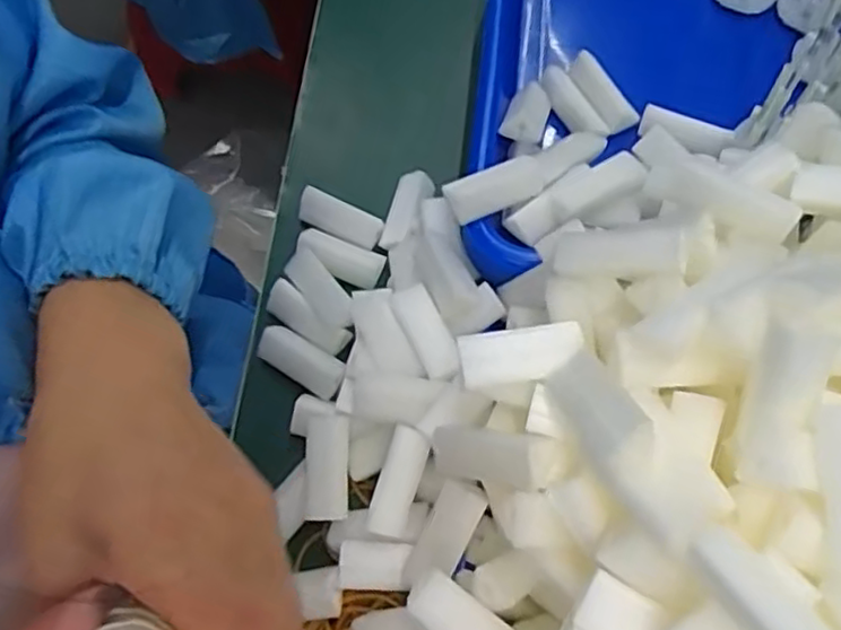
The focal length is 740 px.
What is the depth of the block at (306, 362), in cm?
36.0
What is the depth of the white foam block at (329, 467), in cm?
33.4
